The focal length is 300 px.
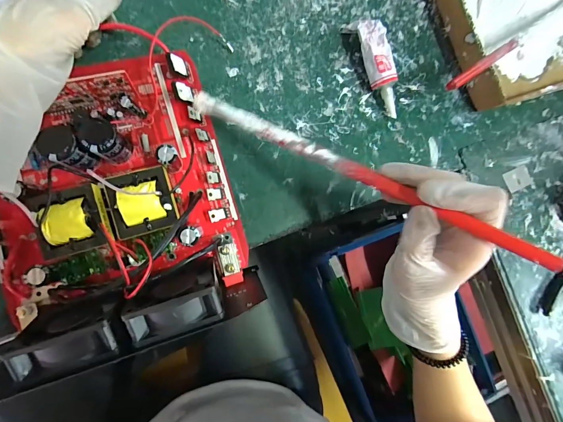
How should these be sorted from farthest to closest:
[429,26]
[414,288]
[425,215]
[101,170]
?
1. [429,26]
2. [101,170]
3. [414,288]
4. [425,215]

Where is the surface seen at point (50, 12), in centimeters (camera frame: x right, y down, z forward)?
(-13.7, -11.7, 17.6)

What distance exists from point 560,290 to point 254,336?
0.37 meters

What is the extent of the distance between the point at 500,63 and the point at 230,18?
0.920 ft

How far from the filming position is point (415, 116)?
0.988 feet

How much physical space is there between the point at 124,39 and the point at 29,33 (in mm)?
94

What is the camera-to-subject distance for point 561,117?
0.33 m

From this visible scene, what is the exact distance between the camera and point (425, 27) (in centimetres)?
30.4

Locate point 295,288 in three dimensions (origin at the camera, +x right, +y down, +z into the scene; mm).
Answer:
(46, 263, 1012)

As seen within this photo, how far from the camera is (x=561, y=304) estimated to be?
1.010ft

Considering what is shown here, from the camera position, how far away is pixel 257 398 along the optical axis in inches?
14.30

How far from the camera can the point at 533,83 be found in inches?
12.59

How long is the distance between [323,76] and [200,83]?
4.50 inches

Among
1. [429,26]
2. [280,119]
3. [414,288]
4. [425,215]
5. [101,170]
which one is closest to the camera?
[425,215]

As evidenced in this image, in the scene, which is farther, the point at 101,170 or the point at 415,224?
the point at 101,170

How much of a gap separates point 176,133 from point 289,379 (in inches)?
14.82

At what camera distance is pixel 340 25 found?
0.943ft

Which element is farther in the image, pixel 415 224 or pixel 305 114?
pixel 305 114

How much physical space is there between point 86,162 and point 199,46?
0.450 feet

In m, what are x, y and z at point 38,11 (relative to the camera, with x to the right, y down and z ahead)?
(-0.140, -0.115, 0.173)

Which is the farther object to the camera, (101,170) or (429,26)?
(429,26)

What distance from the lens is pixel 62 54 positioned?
0.19 m

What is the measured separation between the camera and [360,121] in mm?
290
